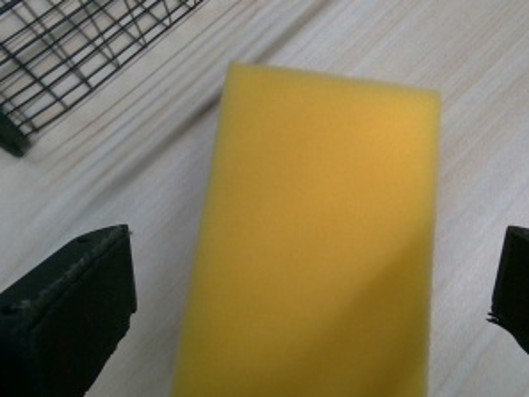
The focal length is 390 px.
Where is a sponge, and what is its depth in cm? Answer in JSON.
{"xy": [312, 248], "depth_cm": 11.3}
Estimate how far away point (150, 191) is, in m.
0.14
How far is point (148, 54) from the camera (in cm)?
15.4
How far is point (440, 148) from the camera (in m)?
0.15
